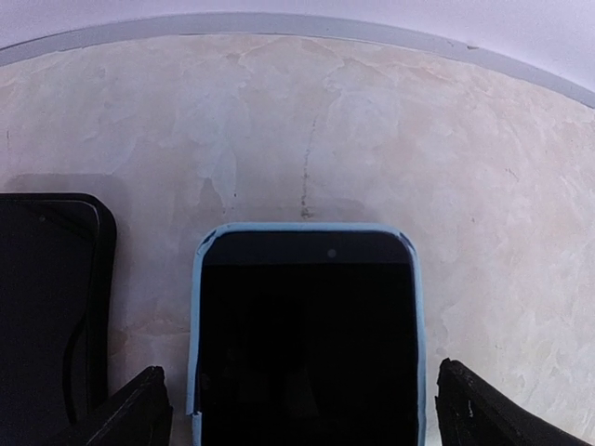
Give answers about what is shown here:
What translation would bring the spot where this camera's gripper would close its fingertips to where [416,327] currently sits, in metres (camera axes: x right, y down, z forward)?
(0.038, -0.016, 0.006)

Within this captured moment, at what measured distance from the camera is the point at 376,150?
13.2 cm

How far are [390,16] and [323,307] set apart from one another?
177mm

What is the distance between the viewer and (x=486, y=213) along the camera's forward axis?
129mm

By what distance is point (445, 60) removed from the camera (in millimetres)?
154

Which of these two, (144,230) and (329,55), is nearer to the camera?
(144,230)

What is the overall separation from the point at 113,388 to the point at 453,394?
0.114 m

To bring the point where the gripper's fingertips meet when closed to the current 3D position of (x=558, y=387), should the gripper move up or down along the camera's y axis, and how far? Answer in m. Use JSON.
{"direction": "down", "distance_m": 0.028}

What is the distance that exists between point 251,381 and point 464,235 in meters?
0.100

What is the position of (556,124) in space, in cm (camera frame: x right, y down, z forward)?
(16.1, -6.2, 15.4)

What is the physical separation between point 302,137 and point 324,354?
83 millimetres

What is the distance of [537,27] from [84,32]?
0.307 metres

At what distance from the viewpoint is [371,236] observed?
0.107 metres

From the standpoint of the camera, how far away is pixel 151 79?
5.21 inches

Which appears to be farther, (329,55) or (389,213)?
(329,55)

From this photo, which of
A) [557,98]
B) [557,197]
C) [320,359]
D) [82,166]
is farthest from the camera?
[557,98]

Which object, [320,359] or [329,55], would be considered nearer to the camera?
[320,359]

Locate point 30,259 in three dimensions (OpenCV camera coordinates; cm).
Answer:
(-9.9, 1.3, 9.2)

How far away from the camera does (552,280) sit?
12.4cm

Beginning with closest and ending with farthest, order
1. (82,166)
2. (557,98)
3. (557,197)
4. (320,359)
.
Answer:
(320,359) → (82,166) → (557,197) → (557,98)

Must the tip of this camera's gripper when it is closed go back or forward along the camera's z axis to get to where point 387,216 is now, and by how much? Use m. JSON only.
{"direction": "forward", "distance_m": 0.029}

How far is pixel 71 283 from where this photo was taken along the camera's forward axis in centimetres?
9.3

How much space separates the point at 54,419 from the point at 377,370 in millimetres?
114

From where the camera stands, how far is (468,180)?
13.3cm

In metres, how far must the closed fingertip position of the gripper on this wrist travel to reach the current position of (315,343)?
0.015

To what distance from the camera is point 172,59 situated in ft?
0.448

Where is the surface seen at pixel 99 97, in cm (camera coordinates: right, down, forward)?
(-9.4, -6.0, 12.8)
